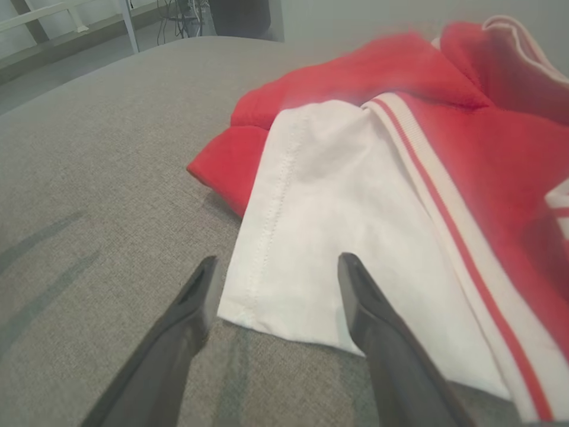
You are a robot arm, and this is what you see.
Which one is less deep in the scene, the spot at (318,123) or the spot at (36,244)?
The spot at (318,123)
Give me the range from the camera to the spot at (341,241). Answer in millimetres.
134mm
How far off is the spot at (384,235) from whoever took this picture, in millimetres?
126mm
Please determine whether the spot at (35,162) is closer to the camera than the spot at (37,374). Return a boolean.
False
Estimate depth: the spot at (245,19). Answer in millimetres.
1142mm
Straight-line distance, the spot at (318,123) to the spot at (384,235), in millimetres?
64mm
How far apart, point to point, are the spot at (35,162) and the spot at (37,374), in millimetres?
204mm
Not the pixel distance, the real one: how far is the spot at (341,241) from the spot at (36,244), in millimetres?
204mm
